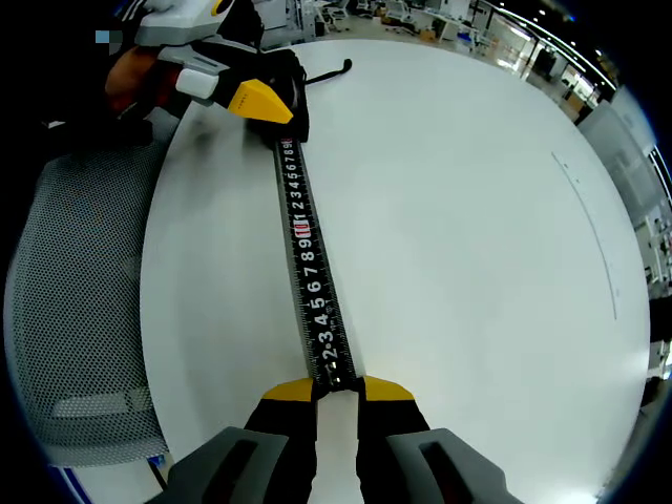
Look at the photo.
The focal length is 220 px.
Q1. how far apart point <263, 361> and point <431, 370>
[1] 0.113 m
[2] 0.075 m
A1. 1

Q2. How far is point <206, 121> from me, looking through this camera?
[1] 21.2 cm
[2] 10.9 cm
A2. 1

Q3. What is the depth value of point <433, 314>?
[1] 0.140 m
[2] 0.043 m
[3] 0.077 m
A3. 1

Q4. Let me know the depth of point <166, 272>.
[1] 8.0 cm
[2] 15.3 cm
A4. 2

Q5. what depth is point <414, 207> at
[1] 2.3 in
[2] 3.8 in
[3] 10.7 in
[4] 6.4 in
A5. 4

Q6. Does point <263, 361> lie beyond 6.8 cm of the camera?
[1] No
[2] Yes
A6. 2

